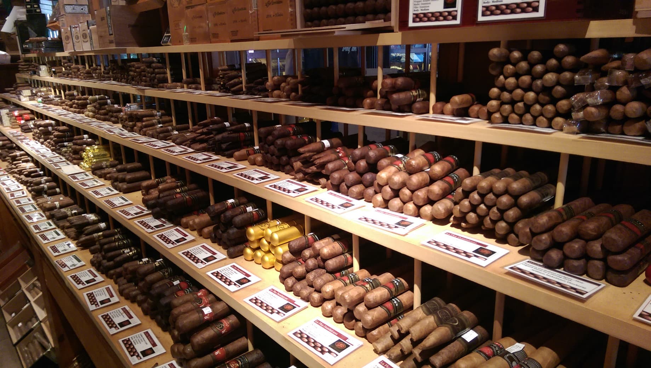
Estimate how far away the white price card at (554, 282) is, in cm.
131.7
